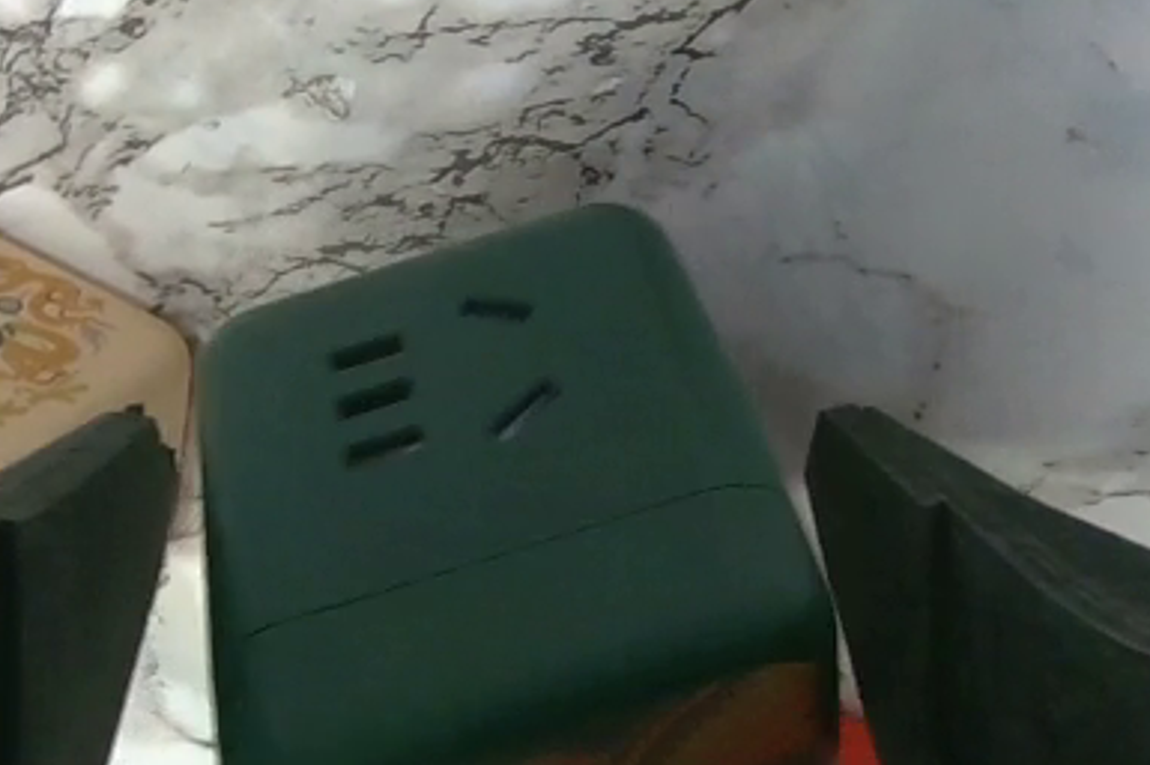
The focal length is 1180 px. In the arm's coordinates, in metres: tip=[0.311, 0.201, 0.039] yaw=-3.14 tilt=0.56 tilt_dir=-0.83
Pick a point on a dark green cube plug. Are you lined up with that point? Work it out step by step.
Dark green cube plug: at (524, 617)
Where the gripper would land: (488, 442)
Gap right in the picture ≈ 0.022 m
Gap up in the picture ≈ 0.012 m, after correcting for the viewing angle (in raw pixels, the point is below the landing spot)
Picture right, in the arm's axes = (cos(yaw), sin(yaw)) = (cos(-3.14), sin(-3.14)) = (-1.000, -0.002)
Picture up, in the arm's axes = (-sin(yaw), cos(yaw)) = (0.002, -1.000)
Move = gap right × picture right + gap up × picture up = 0.022 × (-1.000, -0.002) + 0.012 × (0.002, -1.000) = (-0.022, -0.012) m
New position = tip + move = (0.311, 0.201) + (-0.022, -0.012) = (0.289, 0.189) m
Length of the move = √((-0.022)² + (-0.012)²) = 0.025 m
Lined up (within 0.02 m)? 0.025 ≥ 0.02, so no
